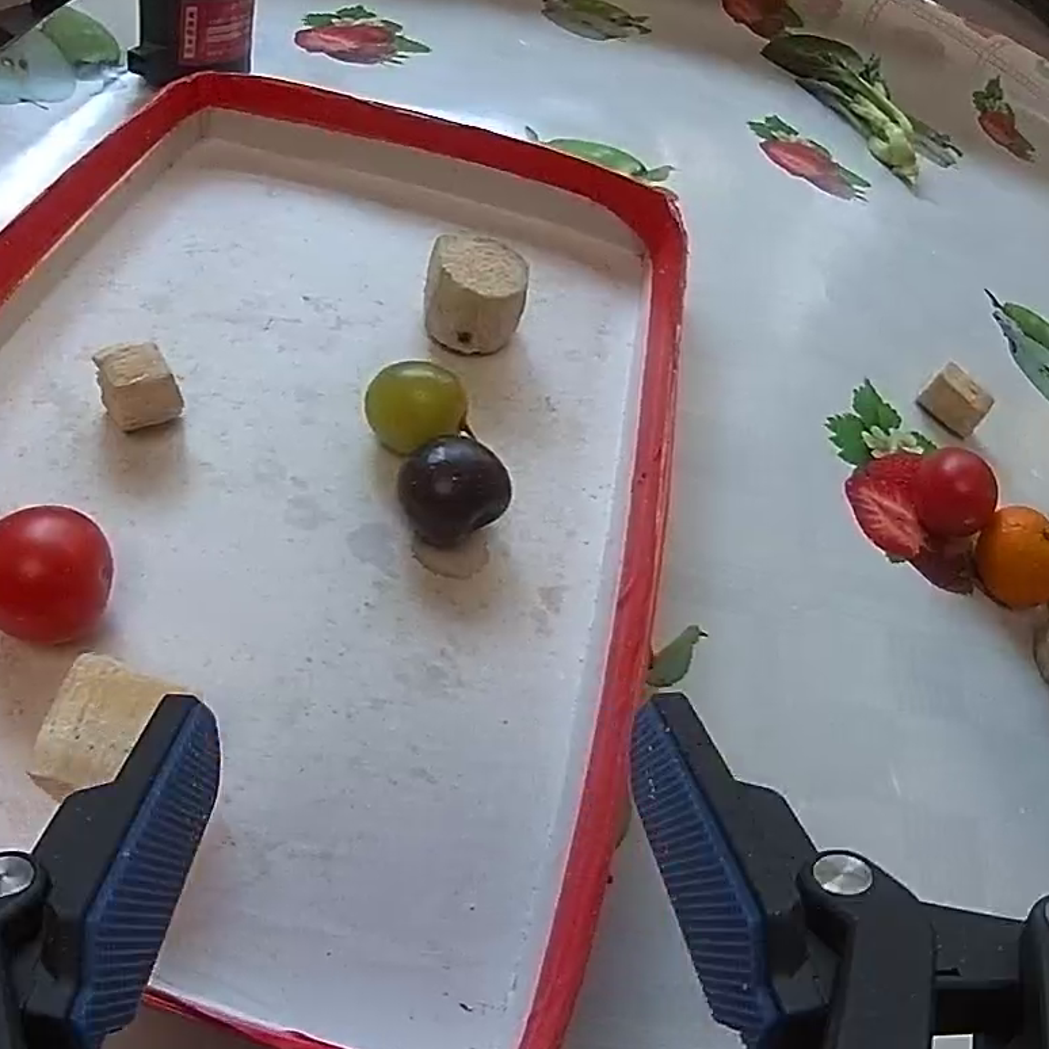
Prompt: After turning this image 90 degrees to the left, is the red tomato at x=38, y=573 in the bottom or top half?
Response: Bottom.

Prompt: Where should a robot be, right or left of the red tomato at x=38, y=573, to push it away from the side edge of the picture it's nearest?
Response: Left.

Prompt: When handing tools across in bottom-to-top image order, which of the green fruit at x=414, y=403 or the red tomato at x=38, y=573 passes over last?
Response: The green fruit.

